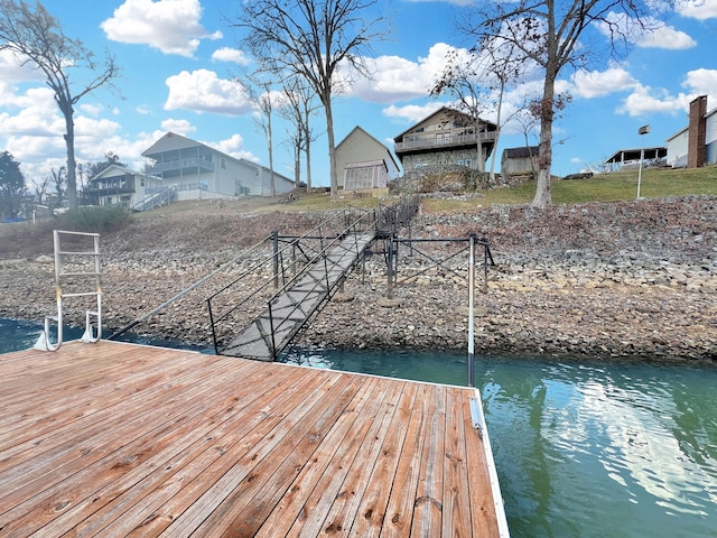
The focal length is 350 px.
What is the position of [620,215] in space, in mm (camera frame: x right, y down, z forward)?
(11966, -2434, 16062)

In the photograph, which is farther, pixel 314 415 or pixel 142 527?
pixel 314 415

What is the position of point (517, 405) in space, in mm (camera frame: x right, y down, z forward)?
(2813, 2415, 6230)

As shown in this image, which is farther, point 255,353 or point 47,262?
point 47,262

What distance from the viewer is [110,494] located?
6.87 ft

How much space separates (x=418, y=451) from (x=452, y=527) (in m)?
0.73

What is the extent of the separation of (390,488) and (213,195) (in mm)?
40996

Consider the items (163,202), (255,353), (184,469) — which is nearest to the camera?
(184,469)

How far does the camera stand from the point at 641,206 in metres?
16.4

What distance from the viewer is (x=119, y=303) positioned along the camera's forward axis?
42.4 feet

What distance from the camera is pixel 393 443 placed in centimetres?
270

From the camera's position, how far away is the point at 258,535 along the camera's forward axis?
181 cm

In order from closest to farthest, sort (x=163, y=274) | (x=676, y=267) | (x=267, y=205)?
(x=676, y=267) < (x=163, y=274) < (x=267, y=205)

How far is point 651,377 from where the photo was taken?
6.88 m

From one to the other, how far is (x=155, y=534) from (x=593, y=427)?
237 inches

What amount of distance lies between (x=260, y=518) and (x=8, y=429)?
7.99ft

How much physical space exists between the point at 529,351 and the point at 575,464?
12.5 ft

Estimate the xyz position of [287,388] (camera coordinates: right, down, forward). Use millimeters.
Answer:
(-766, 1285, 3783)

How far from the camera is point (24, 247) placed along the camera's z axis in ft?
74.3

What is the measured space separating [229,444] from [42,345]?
4.16 metres

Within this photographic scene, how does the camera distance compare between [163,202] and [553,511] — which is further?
[163,202]

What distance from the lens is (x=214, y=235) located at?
831 inches

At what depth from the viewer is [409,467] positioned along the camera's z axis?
238 centimetres
